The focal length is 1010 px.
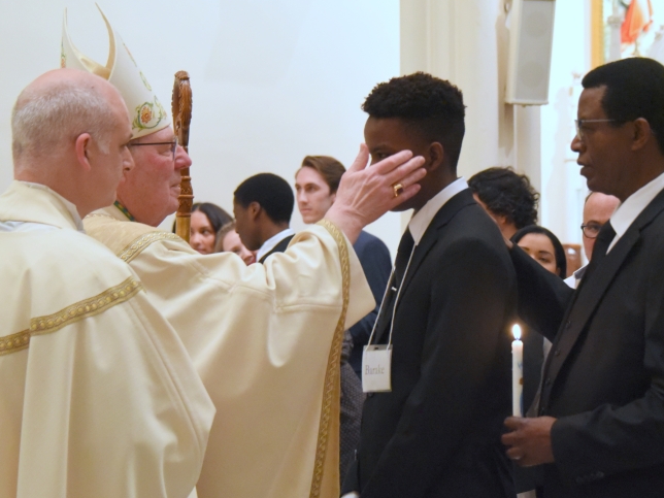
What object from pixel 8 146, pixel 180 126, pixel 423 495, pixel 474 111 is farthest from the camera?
pixel 8 146

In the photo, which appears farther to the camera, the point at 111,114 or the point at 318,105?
the point at 318,105

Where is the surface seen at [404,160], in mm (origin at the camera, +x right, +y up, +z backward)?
(175, 214, -2448)

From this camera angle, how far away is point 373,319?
4639mm

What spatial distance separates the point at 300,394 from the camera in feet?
8.01

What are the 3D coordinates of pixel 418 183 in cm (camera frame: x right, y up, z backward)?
(21, 16, -251)

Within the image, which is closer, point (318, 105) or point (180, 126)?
point (180, 126)

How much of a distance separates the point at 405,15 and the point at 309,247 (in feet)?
13.1

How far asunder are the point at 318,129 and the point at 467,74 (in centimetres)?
208

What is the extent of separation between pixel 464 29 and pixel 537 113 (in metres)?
0.79

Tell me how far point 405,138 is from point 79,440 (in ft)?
3.54

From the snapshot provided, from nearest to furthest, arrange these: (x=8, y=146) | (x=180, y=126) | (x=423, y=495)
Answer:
(x=423, y=495) < (x=180, y=126) < (x=8, y=146)

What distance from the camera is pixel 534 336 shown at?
320cm

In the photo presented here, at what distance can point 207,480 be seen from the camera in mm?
2446

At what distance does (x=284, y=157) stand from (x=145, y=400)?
19.4 feet

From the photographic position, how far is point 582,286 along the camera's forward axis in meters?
2.38

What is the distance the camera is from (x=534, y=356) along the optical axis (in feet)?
10.3

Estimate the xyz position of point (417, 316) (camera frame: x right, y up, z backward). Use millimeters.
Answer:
(200, -158, -2381)

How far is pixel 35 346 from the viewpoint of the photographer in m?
1.89

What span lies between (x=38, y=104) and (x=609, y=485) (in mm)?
1456

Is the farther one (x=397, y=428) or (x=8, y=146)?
(x=8, y=146)

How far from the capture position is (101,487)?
1911mm

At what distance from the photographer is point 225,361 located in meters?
2.39
